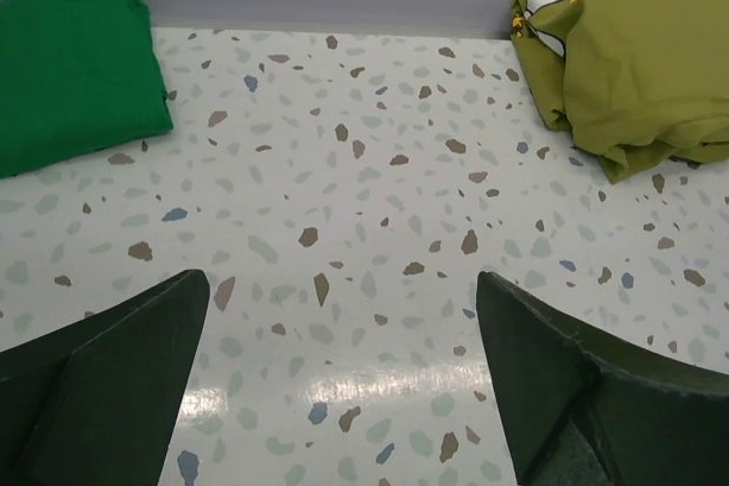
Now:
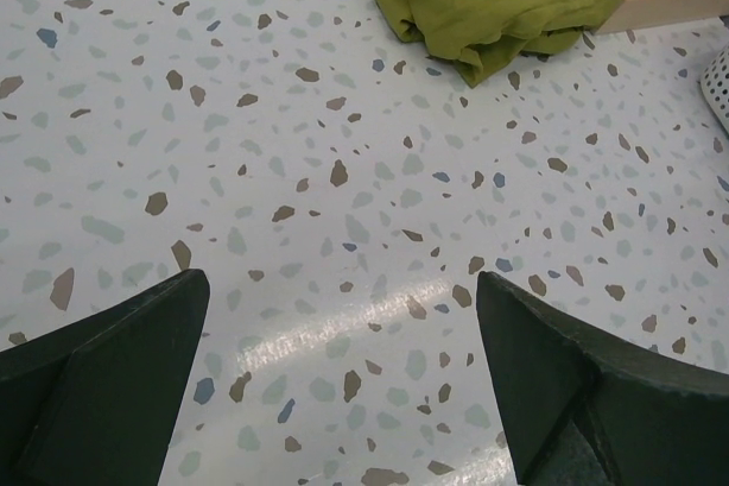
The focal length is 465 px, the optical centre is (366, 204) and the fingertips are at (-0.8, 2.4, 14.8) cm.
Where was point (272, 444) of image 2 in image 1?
[367, 480]
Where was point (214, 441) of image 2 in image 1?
[318, 461]
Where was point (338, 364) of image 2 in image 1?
[440, 422]
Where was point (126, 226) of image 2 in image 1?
[281, 251]
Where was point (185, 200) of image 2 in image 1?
[332, 238]
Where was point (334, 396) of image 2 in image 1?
[431, 452]
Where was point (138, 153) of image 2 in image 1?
[301, 190]
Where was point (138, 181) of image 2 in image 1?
[297, 214]
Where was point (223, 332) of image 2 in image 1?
[343, 364]
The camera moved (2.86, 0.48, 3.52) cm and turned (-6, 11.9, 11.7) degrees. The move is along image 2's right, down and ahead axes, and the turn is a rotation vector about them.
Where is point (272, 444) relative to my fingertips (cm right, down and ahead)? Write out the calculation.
Same point in image 1: (367, 480)
Lens distortion: small
With the camera's turn undone = (367, 480) rotated by (6, -11.9, -11.7) degrees = (322, 424)
Shift in x = 322 - 272 = 50 px
Pixels from centre = 322 - 366 = -44 px
Depth = (focal length * move right - pixels from centre * move ahead) / shift = (465 * 2.86 - (-44) * 3.52) / 50 = (1329.9 - (-154.88)) / 50 = 1484.78 / 50 = 29.7 cm
Right of the camera = (x - centre x) * depth / focal length = (272 - 366) * 29.7 / 465 = -6.0 cm
Down from the camera = (y - centre y) * depth / focal length = (444 - 204) * 29.7 / 465 = 15.3 cm
Offset = (right, down, depth) - fingertips = (-6.0, 15.3, 29.7) - (-0.8, 2.4, 14.8) = (-5.2, 12.9, 14.9) cm
Between the fingers? no
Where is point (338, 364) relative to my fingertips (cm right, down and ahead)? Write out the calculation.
Same point in image 1: (440, 422)
Lens distortion: small
With the camera's turn undone = (440, 422) rotated by (6, -11.9, -11.7) degrees = (378, 353)
Shift in x = 378 - 338 = 40 px
Pixels from centre = 378 - 366 = 12 px
Depth = (focal length * move right - pixels from centre * move ahead) / shift = (465 * 2.86 - 12 * 3.52) / 40 = (1329.9 - 42.24) / 40 = 1287.66 / 40 = 32.2 cm
Right of the camera = (x - centre x) * depth / focal length = (338 - 366) * 32.2 / 465 = -1.9 cm
Down from the camera = (y - centre y) * depth / focal length = (364 - 204) * 32.2 / 465 = 11.1 cm
Offset = (right, down, depth) - fingertips = (-1.9, 11.1, 32.2) - (-0.8, 2.4, 14.8) = (-1.1, 8.7, 17.4) cm
Between the fingers? no
